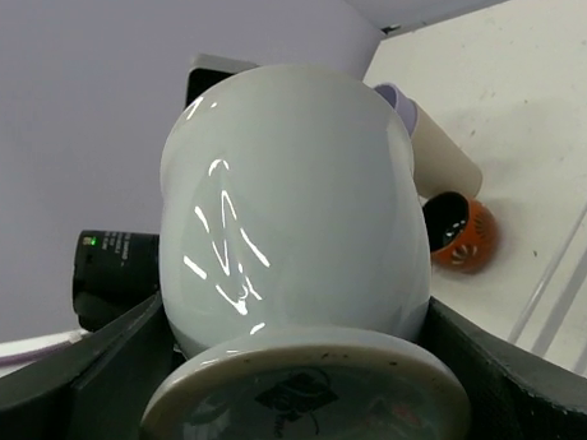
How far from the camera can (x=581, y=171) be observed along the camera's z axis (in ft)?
1.561

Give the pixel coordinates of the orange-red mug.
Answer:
(460, 235)

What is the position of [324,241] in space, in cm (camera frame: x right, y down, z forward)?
(0.7, 0.5, 10.9)

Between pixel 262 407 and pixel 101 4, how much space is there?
0.764 metres

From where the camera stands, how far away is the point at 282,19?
0.864m

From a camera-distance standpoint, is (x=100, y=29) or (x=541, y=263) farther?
(x=100, y=29)

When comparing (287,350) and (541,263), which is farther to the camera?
(541,263)

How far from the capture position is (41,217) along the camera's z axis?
716 mm

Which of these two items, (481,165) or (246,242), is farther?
(481,165)

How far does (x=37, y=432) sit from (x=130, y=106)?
748mm

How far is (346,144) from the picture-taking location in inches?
4.95

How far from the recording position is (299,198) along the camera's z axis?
0.113 metres

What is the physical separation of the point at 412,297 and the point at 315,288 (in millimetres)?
27

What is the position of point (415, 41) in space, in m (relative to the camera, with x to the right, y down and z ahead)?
(0.197, -0.289, 0.814)

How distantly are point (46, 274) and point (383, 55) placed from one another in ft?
2.137

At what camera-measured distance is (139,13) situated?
0.752 metres

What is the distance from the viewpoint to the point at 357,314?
0.105m

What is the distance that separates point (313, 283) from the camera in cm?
10.5
